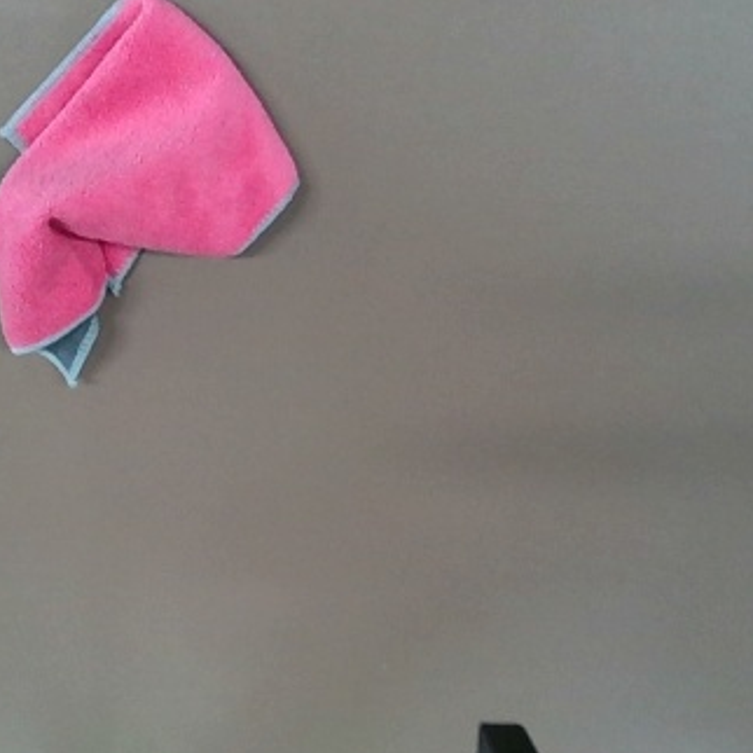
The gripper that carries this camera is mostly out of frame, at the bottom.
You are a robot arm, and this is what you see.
I can touch the towel @ x=150, y=150 with my fingertips by moving 2.2 inches left, 6.4 inches up and 13.4 inches forward.
